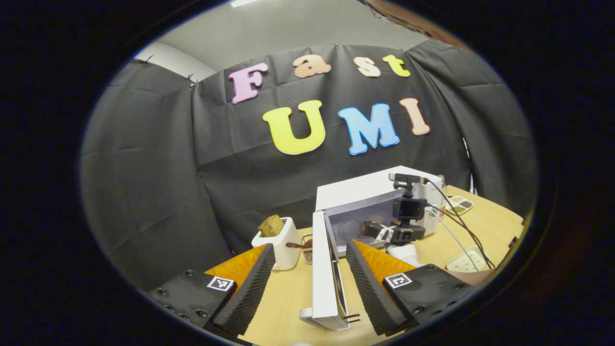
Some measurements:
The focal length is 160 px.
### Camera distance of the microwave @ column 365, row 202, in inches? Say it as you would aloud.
Seventeen inches

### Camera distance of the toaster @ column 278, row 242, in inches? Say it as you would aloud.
Twenty inches

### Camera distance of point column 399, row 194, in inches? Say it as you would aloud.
Seventeen inches

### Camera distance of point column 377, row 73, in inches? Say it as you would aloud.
Thirty-three inches

